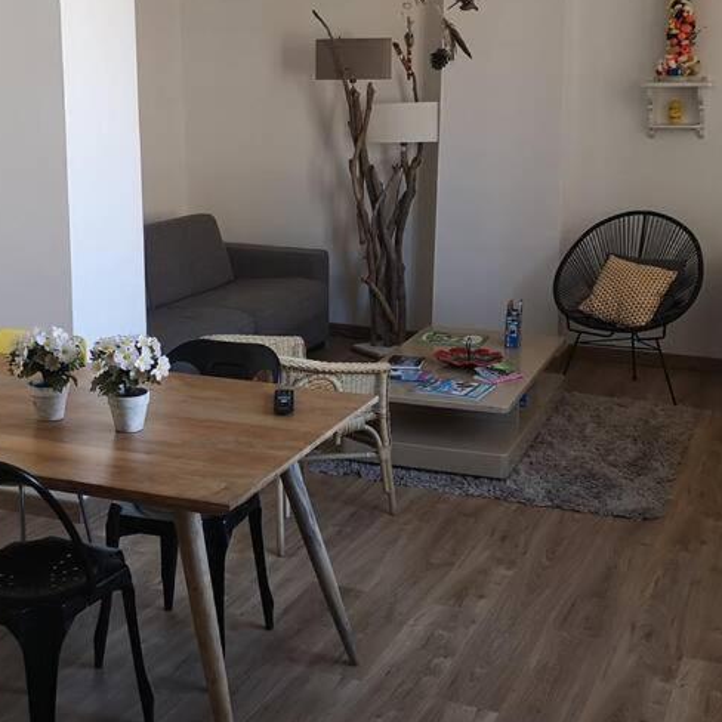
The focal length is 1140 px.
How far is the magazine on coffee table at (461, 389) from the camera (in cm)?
496.5
